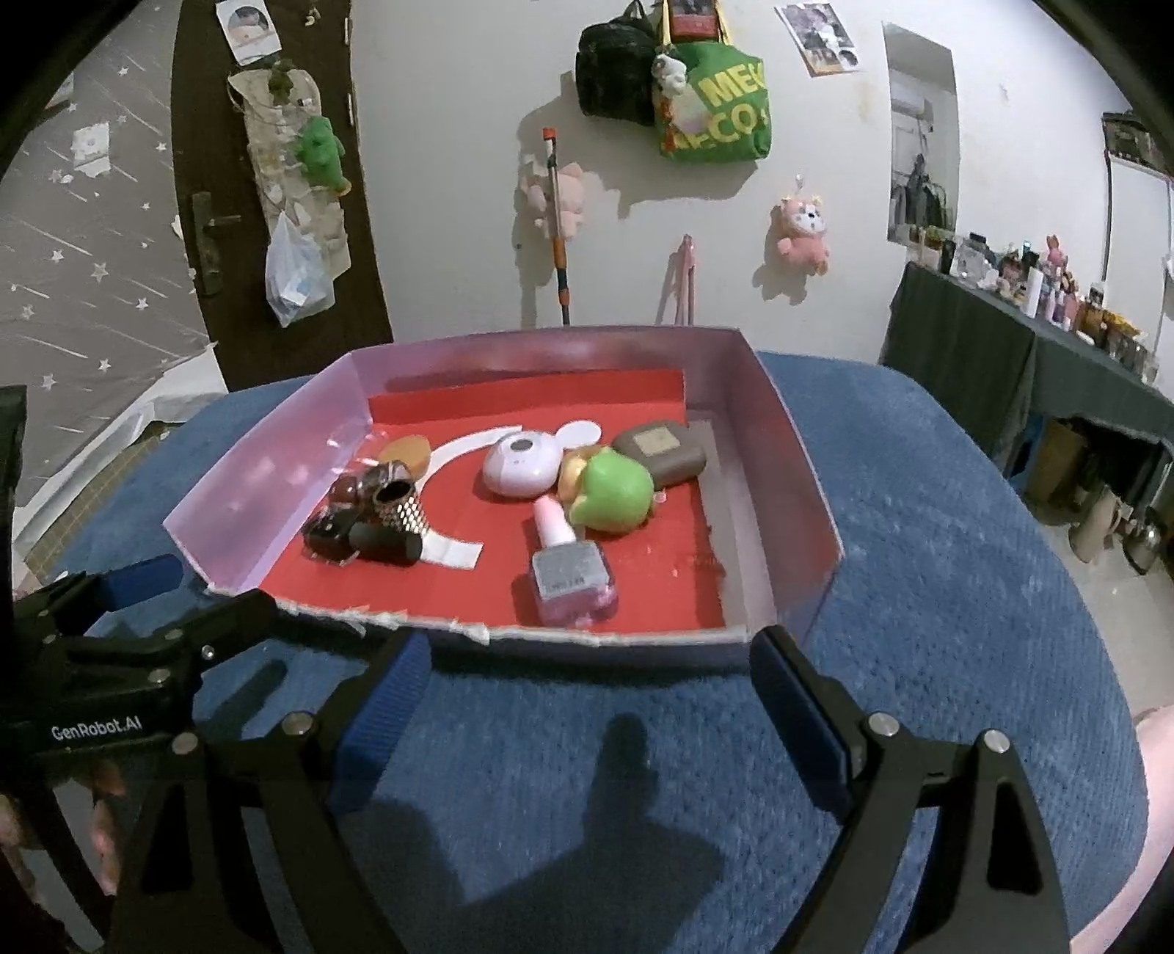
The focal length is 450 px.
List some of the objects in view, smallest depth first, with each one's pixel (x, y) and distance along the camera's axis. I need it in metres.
pink nail polish bottle: [573, 580], 0.184 m
pink cardboard box: [773, 537], 0.204 m
green toy figure: [616, 492], 0.213 m
black hair clip: [326, 533], 0.218 m
grey plastic case: [671, 454], 0.250 m
white toy head: [522, 464], 0.250 m
white plastic bag: [299, 285], 0.836 m
white toy head: [800, 217], 0.999 m
pink plush toy: [803, 246], 1.052 m
pink plush toy: [534, 186], 1.067 m

